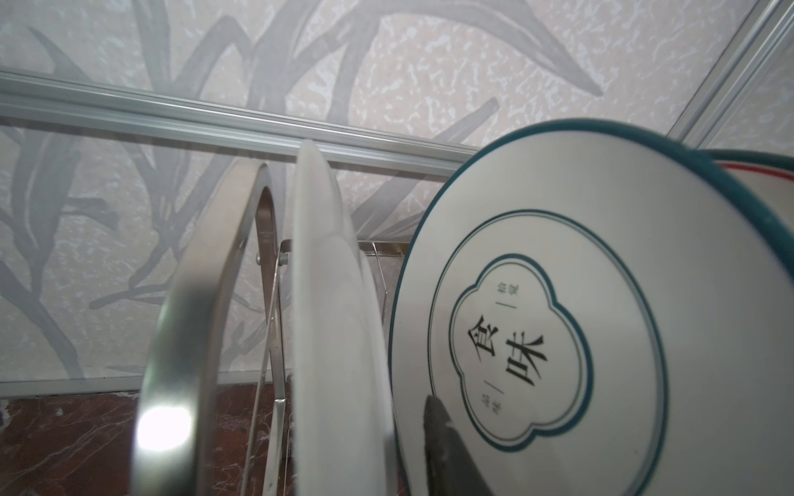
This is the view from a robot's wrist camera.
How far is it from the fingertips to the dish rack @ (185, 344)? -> That's about 62 millimetres.
